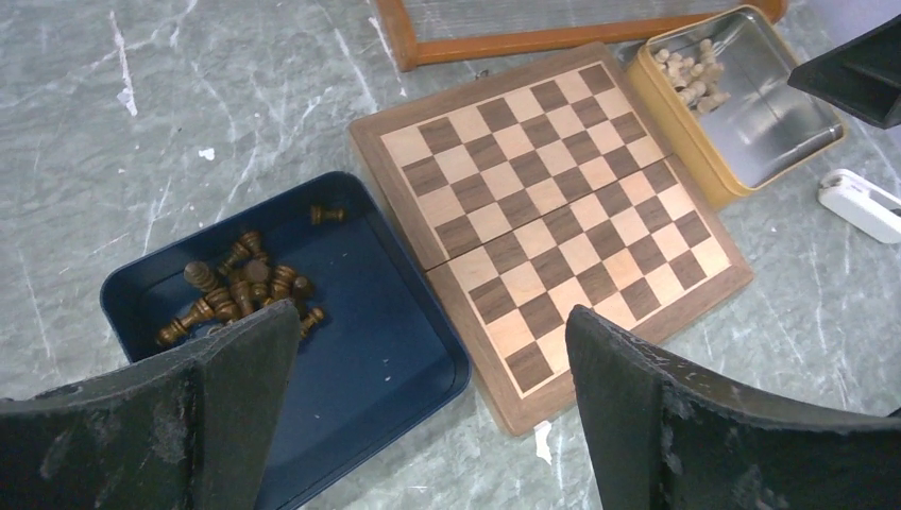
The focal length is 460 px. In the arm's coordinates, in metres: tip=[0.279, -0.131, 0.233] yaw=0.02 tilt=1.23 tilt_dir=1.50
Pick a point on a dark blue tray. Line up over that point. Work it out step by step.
Dark blue tray: at (383, 361)
Spot straight below the gripper: (374, 372)
Gap right in the image ≈ 0.006 m
Gap up in the image ≈ 0.008 m
Image right, in the arm's axes = (cos(yaw), sin(yaw)) = (cos(0.02), sin(0.02)) = (1.000, 0.020)
Image up, in the arm's axes = (-sin(yaw), cos(yaw)) = (-0.020, 1.000)
Move = gap right × image right + gap up × image up = 0.006 × (1.000, 0.020) + 0.008 × (-0.020, 1.000) = (0.006, 0.008) m
Goal = tip + move = (0.279, -0.131) + (0.006, 0.008) = (0.285, -0.123) m
Distance to move = √(0.006² + 0.008²) = 0.010 m
Lined up already (within 0.02 m)? 0.010 < 0.02, so yes
